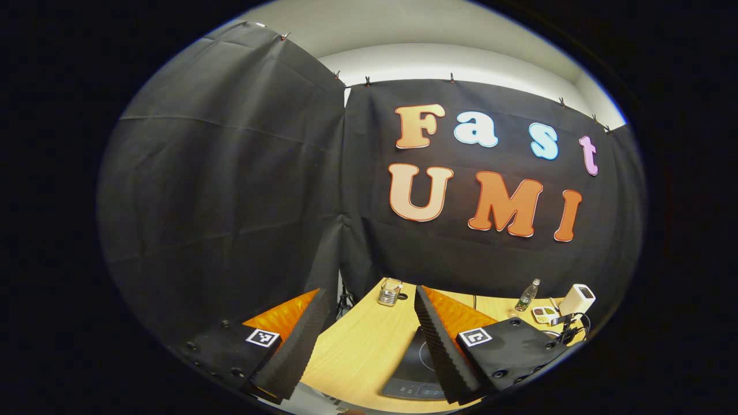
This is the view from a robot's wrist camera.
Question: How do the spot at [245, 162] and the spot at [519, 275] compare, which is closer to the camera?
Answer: spot at [245, 162]

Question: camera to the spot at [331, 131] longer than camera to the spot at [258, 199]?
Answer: yes

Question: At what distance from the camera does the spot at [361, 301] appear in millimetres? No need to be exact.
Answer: 658

